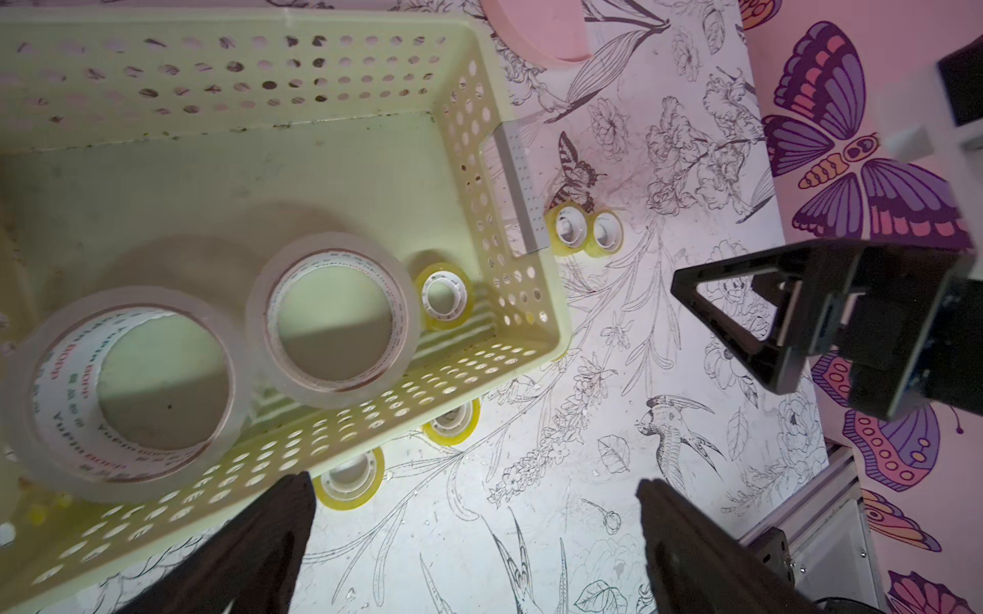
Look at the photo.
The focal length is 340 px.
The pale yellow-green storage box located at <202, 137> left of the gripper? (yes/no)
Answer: yes
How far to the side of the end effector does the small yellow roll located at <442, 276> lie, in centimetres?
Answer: 2.7 centimetres to the left
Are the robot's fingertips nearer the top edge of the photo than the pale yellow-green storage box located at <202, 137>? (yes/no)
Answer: no
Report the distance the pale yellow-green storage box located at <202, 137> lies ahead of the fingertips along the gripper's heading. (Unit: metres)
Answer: 0.184 metres
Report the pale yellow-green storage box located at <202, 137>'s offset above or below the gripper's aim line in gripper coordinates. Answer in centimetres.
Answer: 7.6 centimetres up
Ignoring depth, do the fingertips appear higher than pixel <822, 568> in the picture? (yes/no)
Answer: yes
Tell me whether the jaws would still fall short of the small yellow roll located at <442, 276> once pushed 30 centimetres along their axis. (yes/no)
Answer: no
